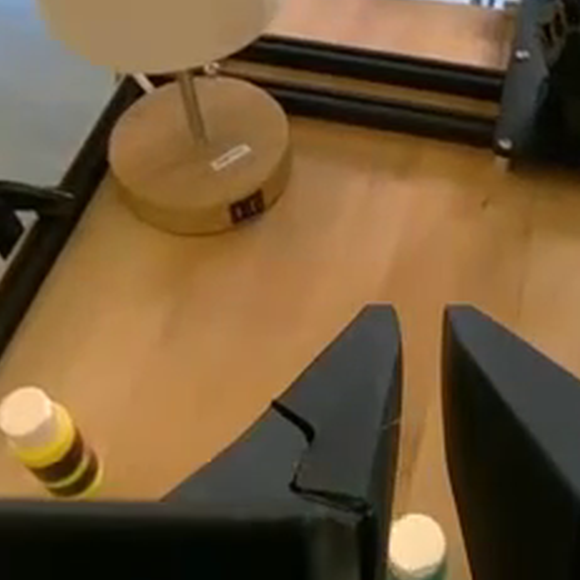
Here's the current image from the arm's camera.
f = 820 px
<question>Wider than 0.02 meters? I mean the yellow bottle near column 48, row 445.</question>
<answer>Yes.</answer>
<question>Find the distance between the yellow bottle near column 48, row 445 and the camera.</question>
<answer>0.432 meters.</answer>
